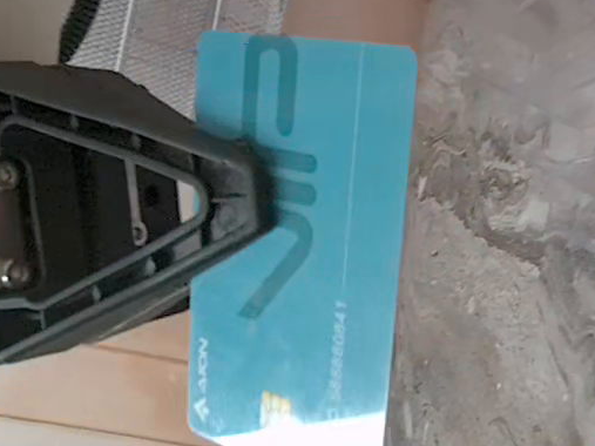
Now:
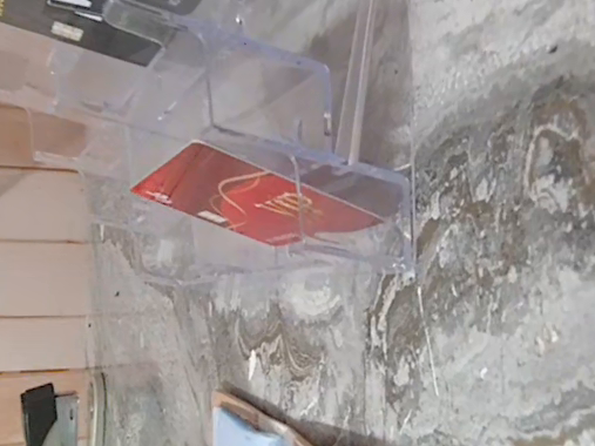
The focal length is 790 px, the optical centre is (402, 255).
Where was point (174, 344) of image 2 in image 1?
[533, 315]
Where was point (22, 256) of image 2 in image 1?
hidden
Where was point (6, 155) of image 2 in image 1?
hidden
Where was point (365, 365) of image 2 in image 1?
out of view
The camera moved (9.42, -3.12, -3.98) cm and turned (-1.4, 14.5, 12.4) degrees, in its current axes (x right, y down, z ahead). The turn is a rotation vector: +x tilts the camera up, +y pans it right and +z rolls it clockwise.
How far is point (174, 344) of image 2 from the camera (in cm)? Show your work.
In image 1: (533, 315)
Lens distortion: small
Corrected for the turn = (533, 315) rotated by (1.4, -14.5, -12.4) degrees = (341, 287)
Shift in x = 341 - 174 = 167 px
Pixels from centre = 341 - 402 = -61 px
Depth = (focal length × move right - pixels from centre × move ahead) / shift = (790 × 9.42 - (-61) × (-3.98)) / 167 = (7441.8 - 242.78) / 167 = 7199.02 / 167 = 43.1 cm
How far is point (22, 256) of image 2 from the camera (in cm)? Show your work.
In image 1: hidden, so can't triangulate
Estimated depth ≈ 76.7 cm
